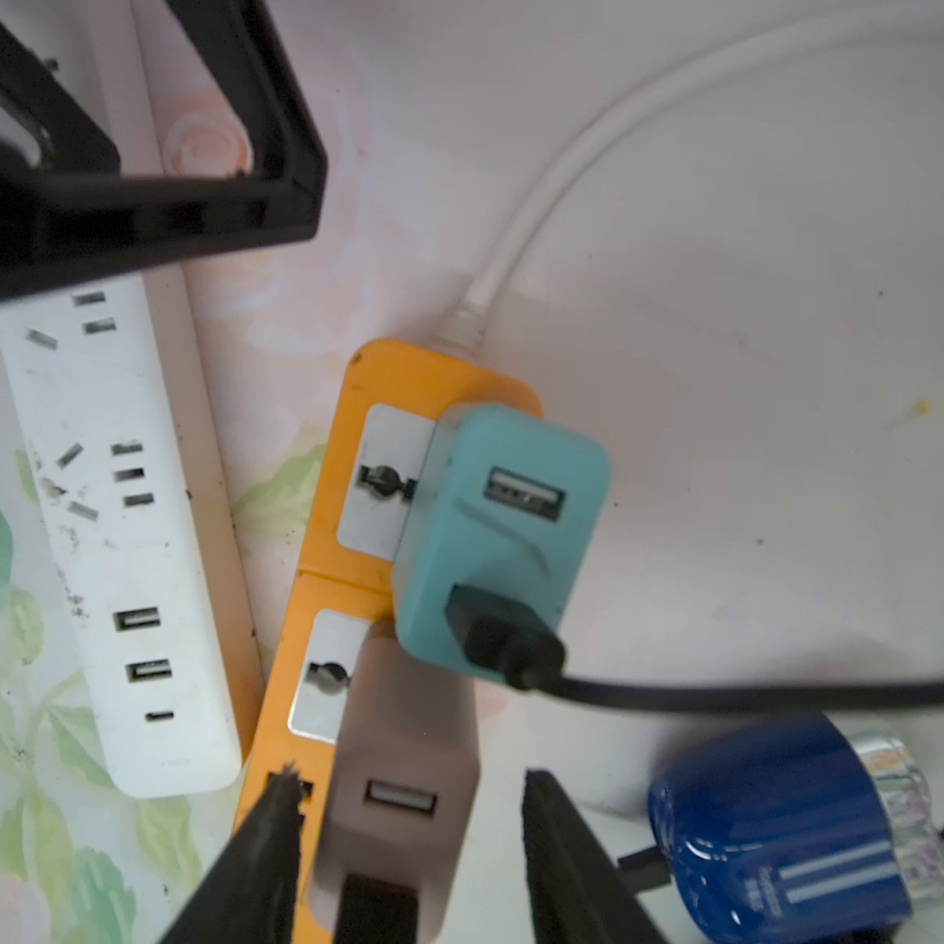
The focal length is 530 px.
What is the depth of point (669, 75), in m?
0.140
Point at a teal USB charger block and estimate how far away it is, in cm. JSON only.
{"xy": [511, 489], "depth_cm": 9.6}
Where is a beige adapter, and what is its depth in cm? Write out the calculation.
Location: (406, 768)
Edges: (331, 778), (472, 805)
Span in the image = √((472 - 331)² + (805 - 778)²) = 144 px
True span ≈ 2.5 cm
Distance = focal length · true span / span in the image = 530 · 2.5 / 144 = 9.2 cm
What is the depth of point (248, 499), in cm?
16.5
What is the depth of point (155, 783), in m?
0.156
